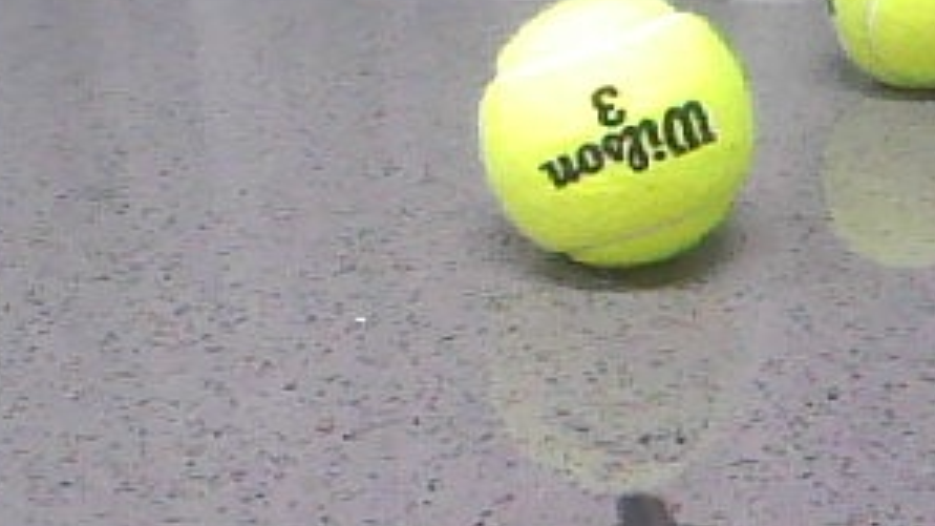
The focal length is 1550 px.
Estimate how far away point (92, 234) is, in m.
0.399
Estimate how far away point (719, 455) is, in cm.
29.9
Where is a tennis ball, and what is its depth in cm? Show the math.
Position in the image: (618, 108)
Endpoints: (480, 129), (753, 129)
Apparent size = 753 - 480 = 273 px
True size ≈ 6.4 cm
Depth = focal length · true size / apparent size = 1550 · 6.4 / 273 = 36.3 cm
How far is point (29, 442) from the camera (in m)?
0.302
